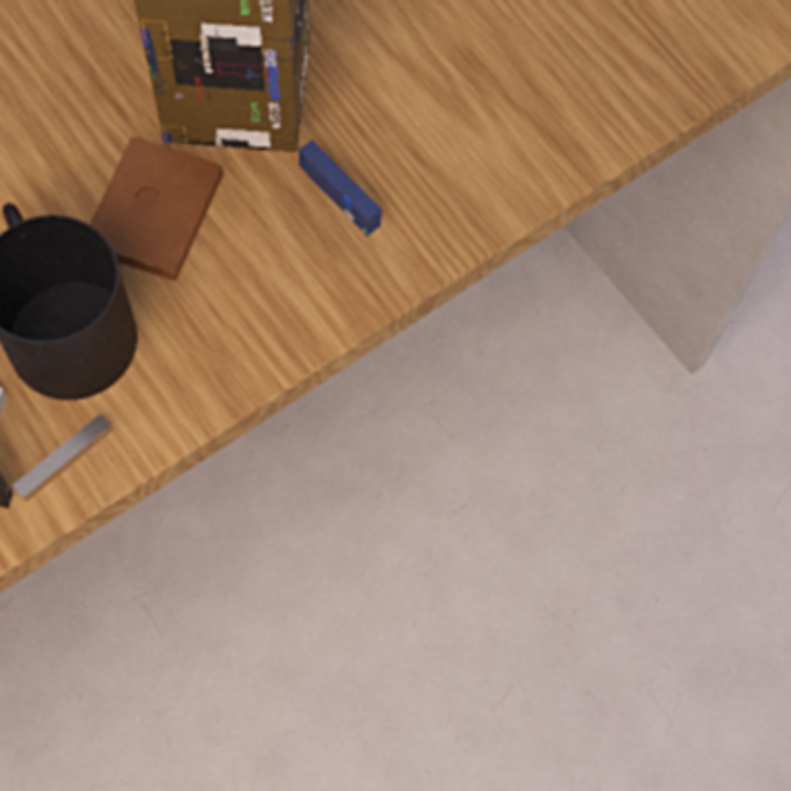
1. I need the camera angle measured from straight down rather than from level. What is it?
22°
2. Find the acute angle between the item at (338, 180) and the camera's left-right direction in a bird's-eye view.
48°
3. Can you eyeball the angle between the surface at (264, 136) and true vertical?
0°
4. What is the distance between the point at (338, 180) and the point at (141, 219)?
0.132 m
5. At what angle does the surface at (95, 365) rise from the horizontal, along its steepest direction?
90°
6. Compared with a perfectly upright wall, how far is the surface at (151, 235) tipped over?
90°
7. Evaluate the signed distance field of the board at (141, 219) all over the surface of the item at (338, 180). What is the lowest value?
0.051 m
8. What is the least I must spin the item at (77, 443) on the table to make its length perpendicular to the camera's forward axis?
44°
